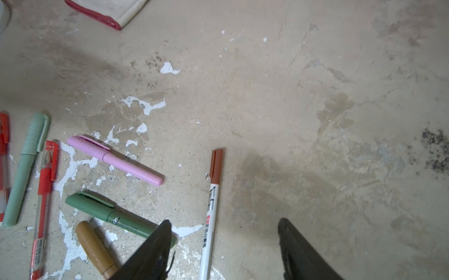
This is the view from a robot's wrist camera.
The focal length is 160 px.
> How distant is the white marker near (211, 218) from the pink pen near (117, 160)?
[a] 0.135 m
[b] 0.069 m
a
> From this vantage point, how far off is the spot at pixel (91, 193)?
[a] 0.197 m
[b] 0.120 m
a
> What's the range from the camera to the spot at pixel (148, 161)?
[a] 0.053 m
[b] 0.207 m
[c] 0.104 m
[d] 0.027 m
b
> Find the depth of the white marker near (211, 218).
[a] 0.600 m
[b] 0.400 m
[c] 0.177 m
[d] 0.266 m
c
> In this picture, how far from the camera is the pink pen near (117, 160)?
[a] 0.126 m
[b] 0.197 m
b
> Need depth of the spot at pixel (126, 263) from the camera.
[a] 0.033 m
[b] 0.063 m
b
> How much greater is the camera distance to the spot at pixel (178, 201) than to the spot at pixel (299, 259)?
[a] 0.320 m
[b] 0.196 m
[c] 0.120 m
c
